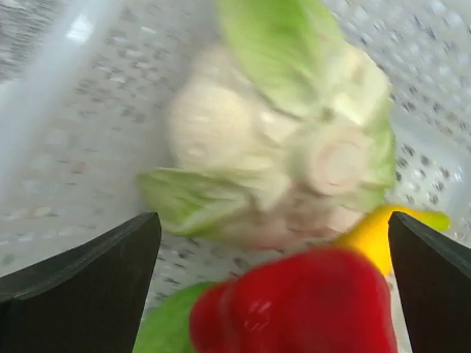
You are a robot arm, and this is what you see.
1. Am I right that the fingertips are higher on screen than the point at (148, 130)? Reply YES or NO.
NO
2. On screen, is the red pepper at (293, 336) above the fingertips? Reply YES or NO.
NO
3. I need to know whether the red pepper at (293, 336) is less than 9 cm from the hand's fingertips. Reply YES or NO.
YES
